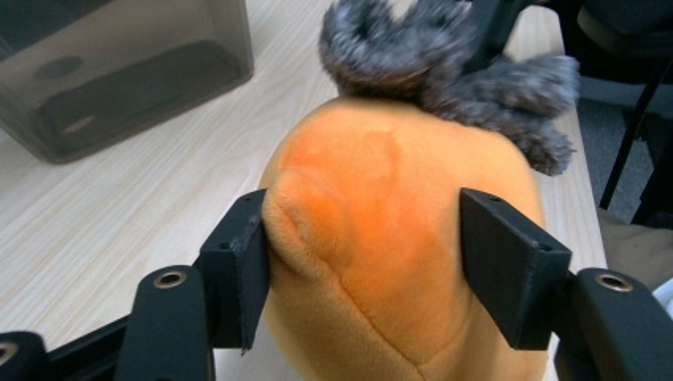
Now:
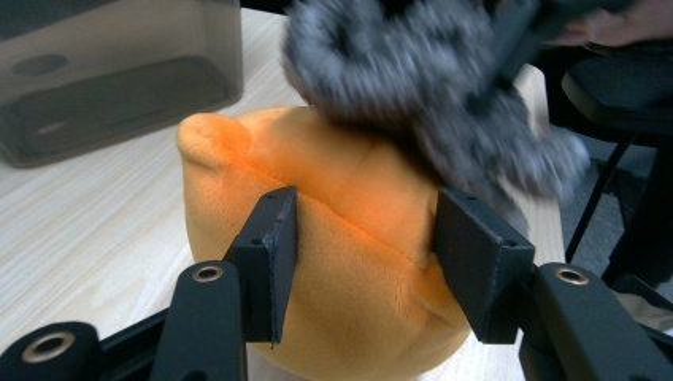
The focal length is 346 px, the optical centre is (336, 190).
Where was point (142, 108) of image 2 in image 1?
[161, 95]
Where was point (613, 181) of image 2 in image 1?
[642, 126]
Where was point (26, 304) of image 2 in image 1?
[87, 280]
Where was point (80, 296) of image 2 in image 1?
[132, 270]
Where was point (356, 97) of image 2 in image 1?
moved
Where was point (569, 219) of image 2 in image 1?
[594, 170]
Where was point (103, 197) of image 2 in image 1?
[138, 182]
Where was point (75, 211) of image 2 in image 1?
[114, 197]
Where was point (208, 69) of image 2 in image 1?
[218, 49]
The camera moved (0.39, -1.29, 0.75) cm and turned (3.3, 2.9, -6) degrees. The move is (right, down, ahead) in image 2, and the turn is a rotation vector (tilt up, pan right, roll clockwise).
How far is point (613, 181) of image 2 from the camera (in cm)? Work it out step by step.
In image 1: (642, 126)
Lens distortion: small
Corrected for the turn = (642, 126) rotated by (-3.3, -2.9, 6) degrees = (614, 178)
Disparity in y = 178 - 181 = -3 px, too small to triangulate
Estimated depth: about 126.5 cm
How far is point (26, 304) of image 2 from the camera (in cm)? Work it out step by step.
In image 1: (87, 280)
Lens distortion: small
Corrected for the turn = (87, 280) rotated by (-3.3, -2.9, 6) degrees = (46, 277)
Disparity in y = 277 - 304 = -27 px
Pixels from centre = 277 - 190 = 87 px
Depth = (focal length * move down - pixels from centre * move ahead) / disparity = (346 * (-1.29) - 87 * 0.75) / (-27) = (-446.34 - 65.25) / (-27) = -511.59 / (-27) = 18.9 cm
